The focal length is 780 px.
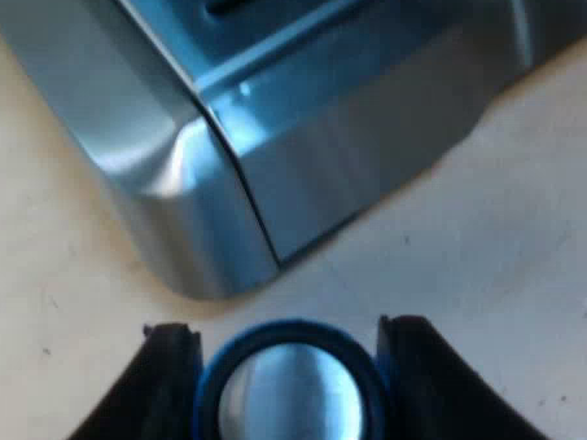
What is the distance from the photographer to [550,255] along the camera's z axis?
19.5 cm

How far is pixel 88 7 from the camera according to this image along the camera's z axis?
0.532 ft

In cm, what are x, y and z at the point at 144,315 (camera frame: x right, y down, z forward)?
(-3.7, 2.4, 19.3)

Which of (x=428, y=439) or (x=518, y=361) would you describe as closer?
(x=428, y=439)

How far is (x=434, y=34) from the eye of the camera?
16.1 centimetres

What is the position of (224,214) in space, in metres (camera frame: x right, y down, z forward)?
(-0.014, -0.001, 0.157)

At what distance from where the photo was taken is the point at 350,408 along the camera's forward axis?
0.315 feet

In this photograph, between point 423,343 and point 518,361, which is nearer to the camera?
point 423,343

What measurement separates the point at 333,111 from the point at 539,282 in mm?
72

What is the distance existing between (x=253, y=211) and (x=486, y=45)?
6.3cm

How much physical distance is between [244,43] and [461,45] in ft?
0.153

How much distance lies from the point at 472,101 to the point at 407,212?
1.35 inches

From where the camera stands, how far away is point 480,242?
19.7 cm

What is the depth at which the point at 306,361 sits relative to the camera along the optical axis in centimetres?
9.9

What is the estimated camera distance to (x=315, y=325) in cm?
10.1

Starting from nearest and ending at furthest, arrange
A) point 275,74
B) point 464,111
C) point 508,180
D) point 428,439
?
point 428,439 < point 275,74 < point 464,111 < point 508,180

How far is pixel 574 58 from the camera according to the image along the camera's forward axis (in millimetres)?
219
